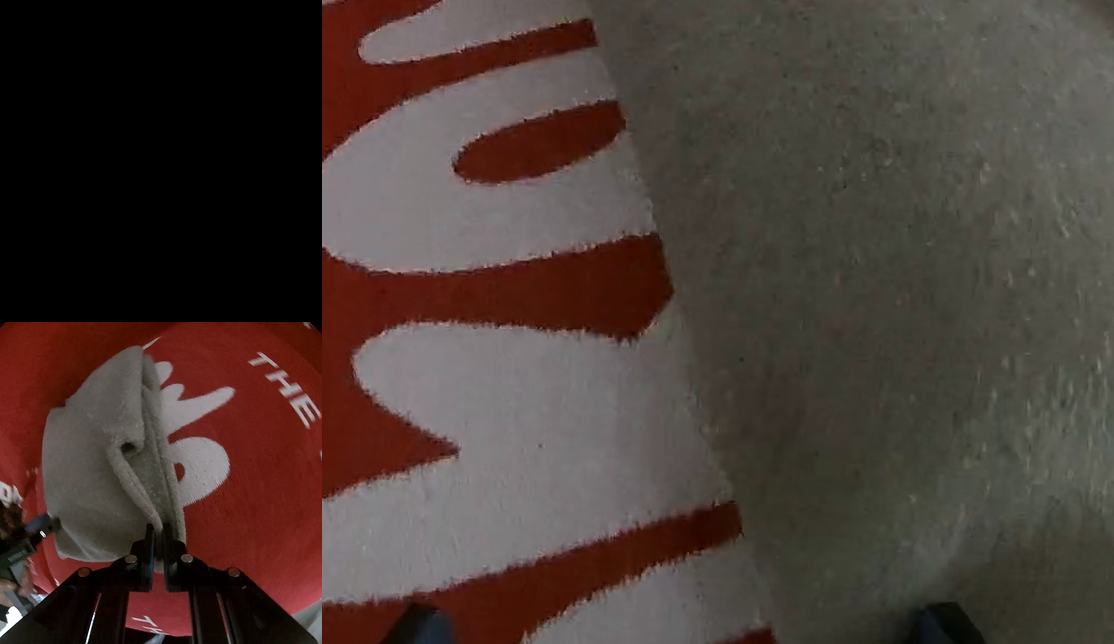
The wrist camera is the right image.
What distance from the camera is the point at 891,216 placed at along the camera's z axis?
5.35 inches

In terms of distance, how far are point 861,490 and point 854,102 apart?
84 mm

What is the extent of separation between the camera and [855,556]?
0.383 ft

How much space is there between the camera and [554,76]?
17.9cm

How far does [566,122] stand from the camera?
0.574ft

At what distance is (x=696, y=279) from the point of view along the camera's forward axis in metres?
0.143

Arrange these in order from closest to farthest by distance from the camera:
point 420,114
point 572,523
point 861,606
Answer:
point 861,606
point 572,523
point 420,114

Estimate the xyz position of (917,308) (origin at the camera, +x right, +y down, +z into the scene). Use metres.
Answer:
(0.039, -0.003, 0.130)

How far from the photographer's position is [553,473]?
0.143 meters

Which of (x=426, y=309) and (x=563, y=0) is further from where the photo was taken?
(x=563, y=0)

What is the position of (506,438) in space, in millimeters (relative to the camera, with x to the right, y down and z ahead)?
(-47, 26, 145)

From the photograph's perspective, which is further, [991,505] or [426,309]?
[426,309]

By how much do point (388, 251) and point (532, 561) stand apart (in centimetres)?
8.6

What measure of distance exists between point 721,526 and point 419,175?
0.118 meters

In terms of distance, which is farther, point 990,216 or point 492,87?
point 492,87

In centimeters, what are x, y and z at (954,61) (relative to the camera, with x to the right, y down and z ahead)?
(5.8, -6.5, 15.0)

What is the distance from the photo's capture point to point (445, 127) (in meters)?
0.170

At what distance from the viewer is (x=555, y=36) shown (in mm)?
184

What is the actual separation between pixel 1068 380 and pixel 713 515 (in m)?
0.082

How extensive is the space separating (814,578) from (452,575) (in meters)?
0.078

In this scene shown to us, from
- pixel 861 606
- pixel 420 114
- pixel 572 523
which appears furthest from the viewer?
pixel 420 114

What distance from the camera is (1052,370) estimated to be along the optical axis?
0.125m

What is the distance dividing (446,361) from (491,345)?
0.44 inches
